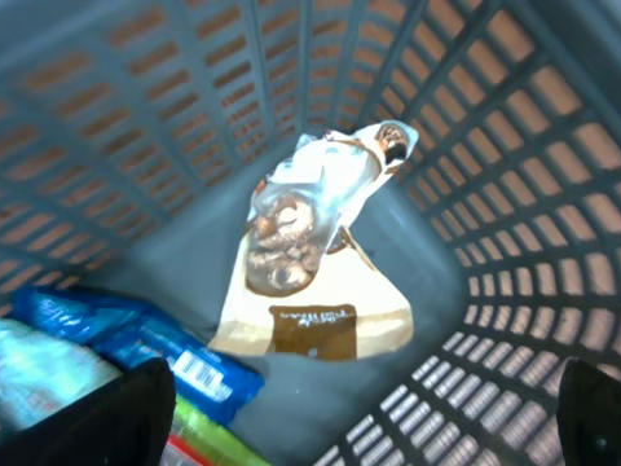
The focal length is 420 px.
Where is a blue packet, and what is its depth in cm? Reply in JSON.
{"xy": [118, 324], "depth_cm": 30.9}
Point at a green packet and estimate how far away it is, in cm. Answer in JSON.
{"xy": [205, 434], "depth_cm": 31.5}
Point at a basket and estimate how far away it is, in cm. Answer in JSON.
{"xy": [563, 228], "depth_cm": 25.5}
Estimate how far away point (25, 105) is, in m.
0.173
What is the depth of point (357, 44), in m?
0.280
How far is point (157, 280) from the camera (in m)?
0.348
